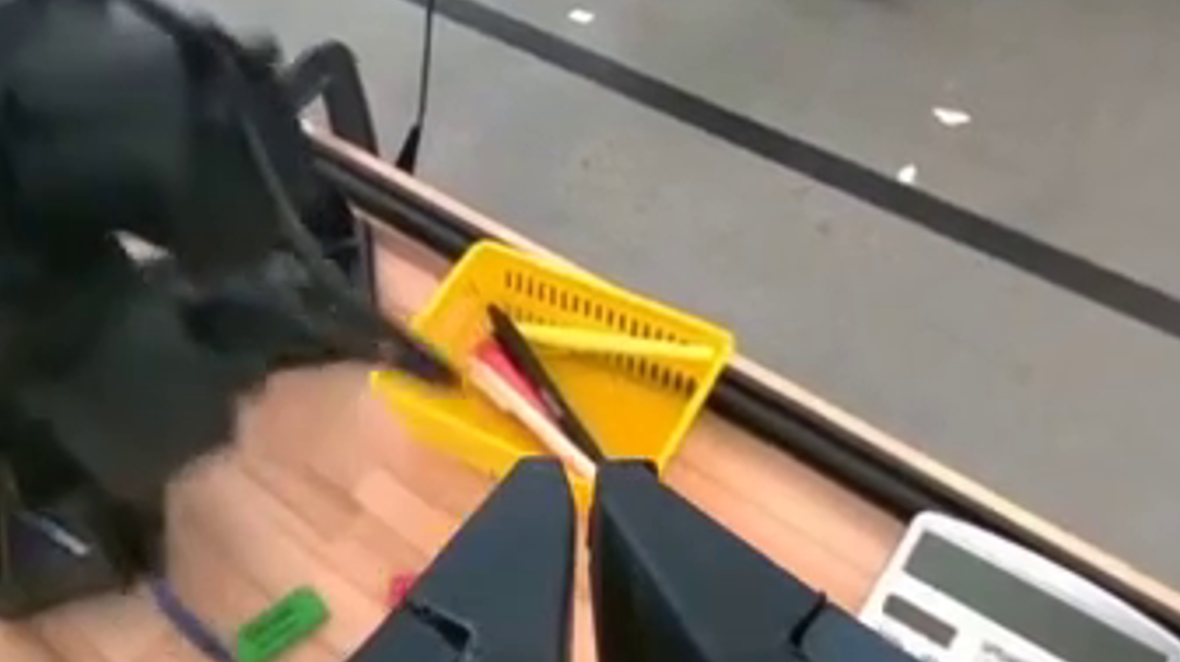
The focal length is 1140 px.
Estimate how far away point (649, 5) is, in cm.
222.4
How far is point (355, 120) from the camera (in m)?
0.815
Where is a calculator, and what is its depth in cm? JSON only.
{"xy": [975, 604], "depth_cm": 49.0}
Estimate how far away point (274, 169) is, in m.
0.340
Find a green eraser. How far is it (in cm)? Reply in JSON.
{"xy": [292, 618], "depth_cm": 54.9}
